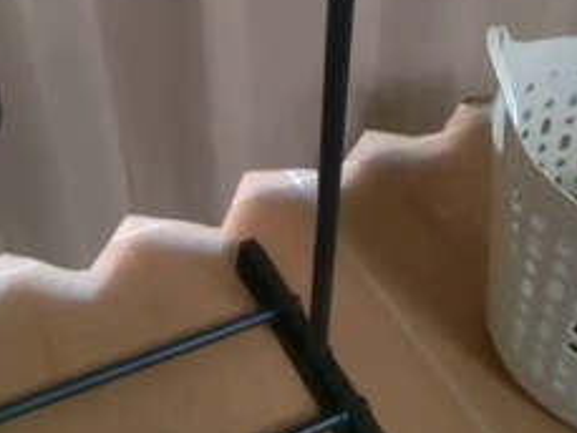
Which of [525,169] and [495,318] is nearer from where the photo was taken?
[525,169]

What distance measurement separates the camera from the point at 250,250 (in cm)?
111.7

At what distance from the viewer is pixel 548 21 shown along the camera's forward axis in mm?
1267

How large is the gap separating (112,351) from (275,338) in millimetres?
203

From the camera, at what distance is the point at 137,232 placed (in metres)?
1.16

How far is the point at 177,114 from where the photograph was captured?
1.04 m

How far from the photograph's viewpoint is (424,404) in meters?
0.99

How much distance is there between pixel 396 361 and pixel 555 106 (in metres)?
0.36

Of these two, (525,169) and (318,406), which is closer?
(525,169)

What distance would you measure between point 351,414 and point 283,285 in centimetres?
19.8

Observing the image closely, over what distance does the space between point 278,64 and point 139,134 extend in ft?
0.68

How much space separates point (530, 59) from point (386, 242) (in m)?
0.34

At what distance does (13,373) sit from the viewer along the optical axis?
39.44 inches

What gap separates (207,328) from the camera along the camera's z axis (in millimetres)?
1040

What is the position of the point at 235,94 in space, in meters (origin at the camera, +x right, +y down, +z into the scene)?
(-0.074, -0.163, 1.087)

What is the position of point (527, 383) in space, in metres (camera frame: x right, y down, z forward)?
(0.266, 0.186, 0.976)

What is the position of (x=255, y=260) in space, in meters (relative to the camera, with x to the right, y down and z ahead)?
(-0.048, 0.056, 1.105)

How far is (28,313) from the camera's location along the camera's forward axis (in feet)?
3.50

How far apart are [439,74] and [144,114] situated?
0.45 meters

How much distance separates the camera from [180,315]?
107.6cm
